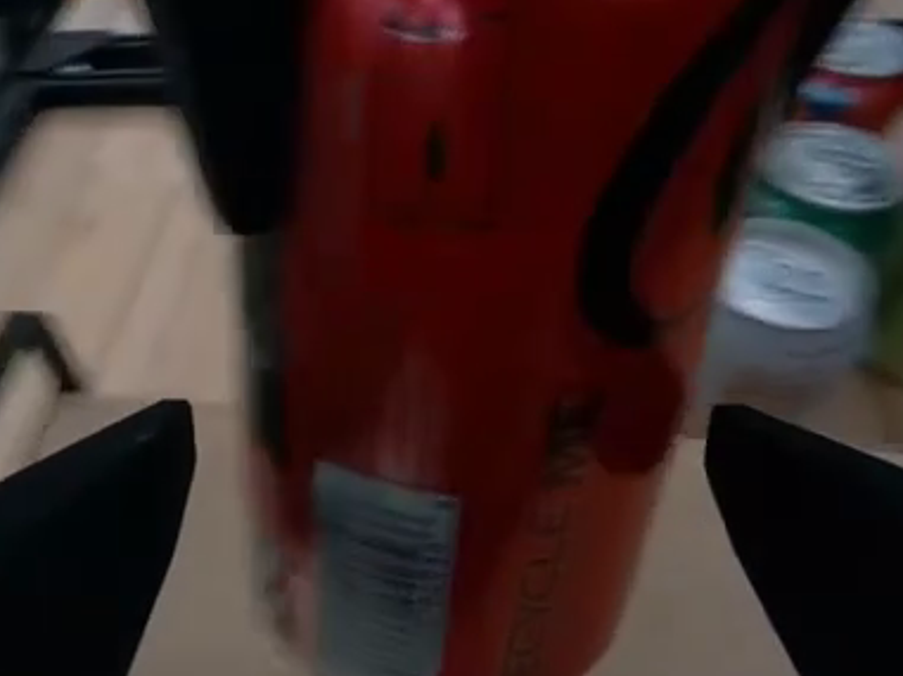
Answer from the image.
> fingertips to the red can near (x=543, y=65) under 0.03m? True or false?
False
